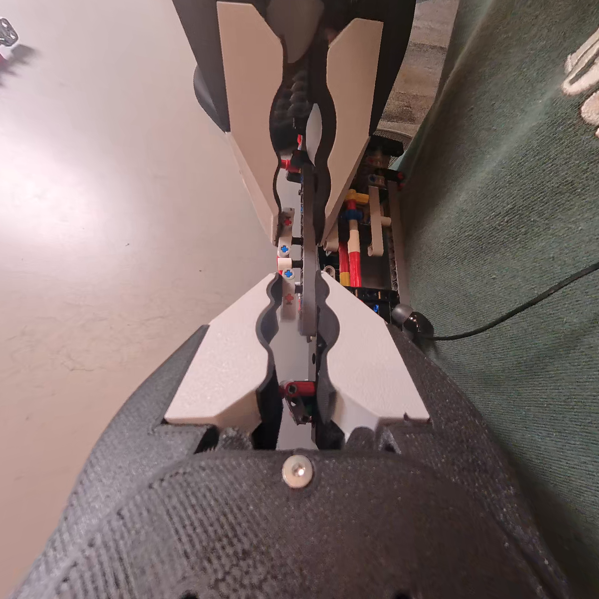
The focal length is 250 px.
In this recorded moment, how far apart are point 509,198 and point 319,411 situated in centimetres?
12.3

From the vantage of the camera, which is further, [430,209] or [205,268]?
[205,268]

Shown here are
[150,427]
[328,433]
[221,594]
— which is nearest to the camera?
[221,594]

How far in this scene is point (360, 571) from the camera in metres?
0.039

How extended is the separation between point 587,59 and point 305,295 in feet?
0.416

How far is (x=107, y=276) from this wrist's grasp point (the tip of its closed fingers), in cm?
14.4

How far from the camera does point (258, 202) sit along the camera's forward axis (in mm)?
140

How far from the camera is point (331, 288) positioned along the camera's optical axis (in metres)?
0.116

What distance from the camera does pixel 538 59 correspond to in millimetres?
85

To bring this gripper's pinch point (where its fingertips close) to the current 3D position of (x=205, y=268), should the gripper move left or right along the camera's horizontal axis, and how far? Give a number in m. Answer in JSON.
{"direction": "left", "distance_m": 0.074}

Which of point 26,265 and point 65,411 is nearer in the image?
point 65,411

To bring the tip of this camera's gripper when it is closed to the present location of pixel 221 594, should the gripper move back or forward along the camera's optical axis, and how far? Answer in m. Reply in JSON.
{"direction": "back", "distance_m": 0.116}

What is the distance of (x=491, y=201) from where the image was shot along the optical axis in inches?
4.03

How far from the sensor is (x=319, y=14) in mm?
112

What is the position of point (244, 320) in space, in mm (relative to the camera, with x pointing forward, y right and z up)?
(97, -21, -8)

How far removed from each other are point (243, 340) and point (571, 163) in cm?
11.5

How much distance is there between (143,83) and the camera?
0.246 metres

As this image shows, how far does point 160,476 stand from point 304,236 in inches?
5.24

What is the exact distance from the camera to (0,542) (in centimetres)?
13.2

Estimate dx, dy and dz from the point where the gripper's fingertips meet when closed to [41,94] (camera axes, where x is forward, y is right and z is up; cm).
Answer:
(7.1, -23.0, 16.8)

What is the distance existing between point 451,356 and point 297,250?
13.7 cm

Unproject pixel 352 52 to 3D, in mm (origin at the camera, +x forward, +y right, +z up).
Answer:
(109, 23, 107)

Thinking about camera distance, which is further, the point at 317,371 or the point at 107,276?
the point at 107,276

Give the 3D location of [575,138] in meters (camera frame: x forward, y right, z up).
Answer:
(0.074, 0.081, 0.047)

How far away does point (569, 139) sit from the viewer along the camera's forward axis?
0.246ft

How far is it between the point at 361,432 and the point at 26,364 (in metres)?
0.213

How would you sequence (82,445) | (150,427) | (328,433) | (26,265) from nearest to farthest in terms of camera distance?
(150,427) < (328,433) < (82,445) < (26,265)
